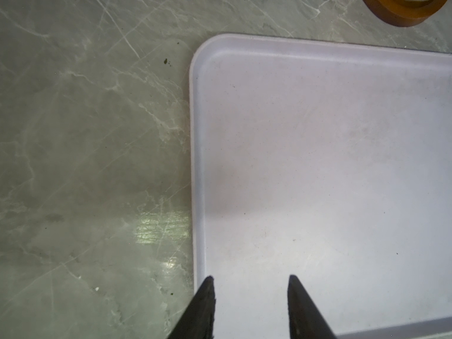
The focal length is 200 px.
**to point at the tray at x=366, y=156 how must the gripper move in left right and up down
Use cm. Format: JSON Use signs: + is right and up.**
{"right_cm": 11.7, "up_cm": 1.4}

**Tell me how much farther the gripper must advance to line up with the tray at x=366, y=156. Use cm. Format: JSON**
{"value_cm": 12.4}

